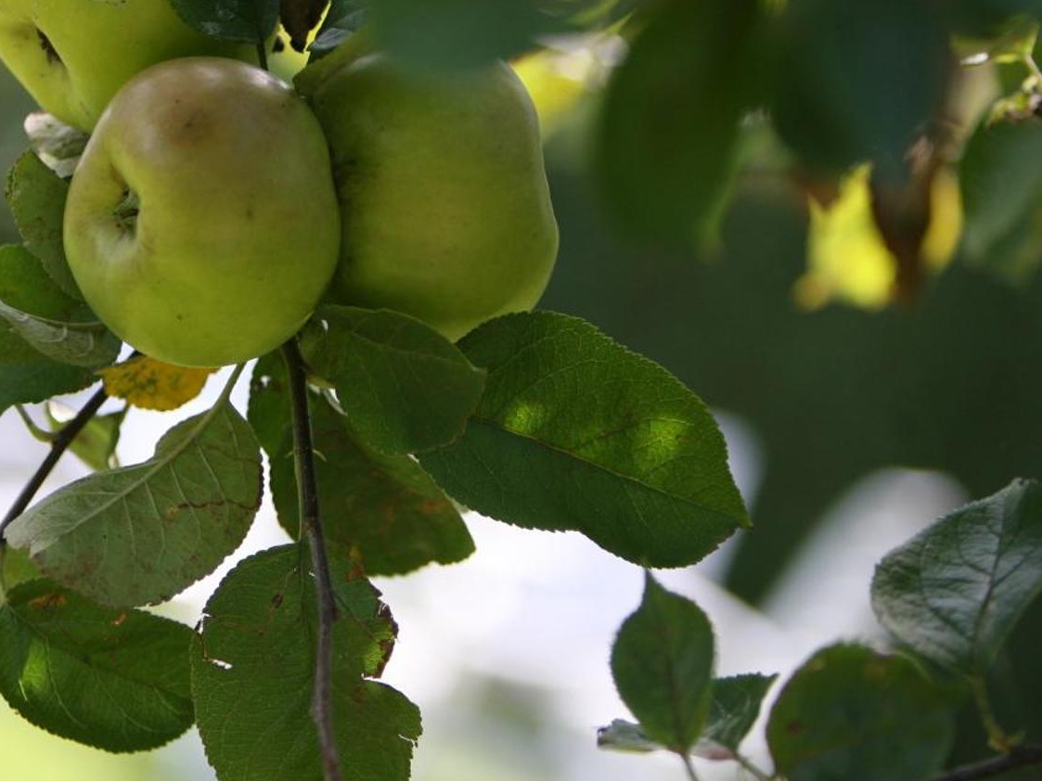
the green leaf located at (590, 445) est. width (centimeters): 4.4
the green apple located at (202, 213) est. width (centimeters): 6.8
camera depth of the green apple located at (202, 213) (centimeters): 54.4
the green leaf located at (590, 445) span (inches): 2.9
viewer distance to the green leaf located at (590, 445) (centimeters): 55.8
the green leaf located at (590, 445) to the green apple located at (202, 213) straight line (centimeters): 10.1
